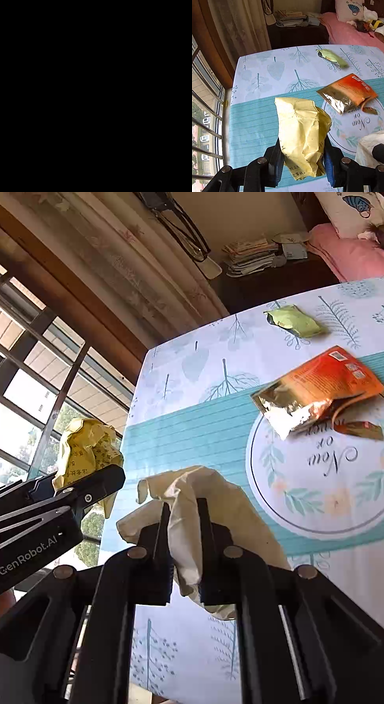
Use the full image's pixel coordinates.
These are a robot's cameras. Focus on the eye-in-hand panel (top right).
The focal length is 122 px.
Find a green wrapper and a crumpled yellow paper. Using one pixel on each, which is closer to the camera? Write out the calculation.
Green wrapper: at (332, 58), depth ≈ 36.7 cm
Crumpled yellow paper: at (303, 130), depth ≈ 9.1 cm
Compare the depths: 9.1 < 36.7
Closer to the camera: crumpled yellow paper
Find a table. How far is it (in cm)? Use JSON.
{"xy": [257, 91], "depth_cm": 32.8}
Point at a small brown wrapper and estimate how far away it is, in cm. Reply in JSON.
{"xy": [370, 110], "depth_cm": 30.8}
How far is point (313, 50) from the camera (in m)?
0.428
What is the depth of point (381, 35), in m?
0.794
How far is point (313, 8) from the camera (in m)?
1.037
